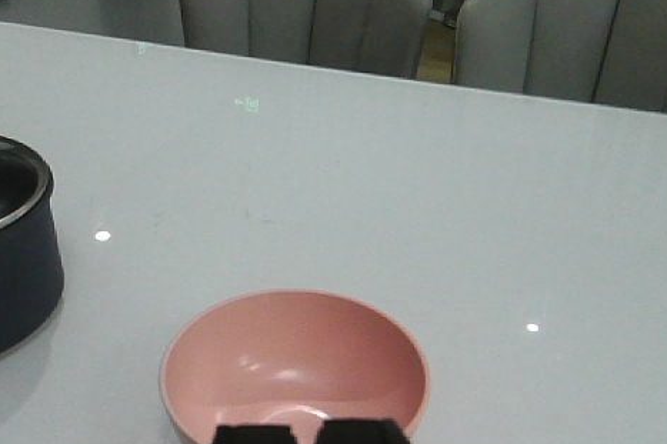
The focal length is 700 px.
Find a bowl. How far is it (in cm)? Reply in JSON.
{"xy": [294, 364], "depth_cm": 41.0}
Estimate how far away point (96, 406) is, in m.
0.410
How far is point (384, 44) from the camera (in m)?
1.180
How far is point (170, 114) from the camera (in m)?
0.764
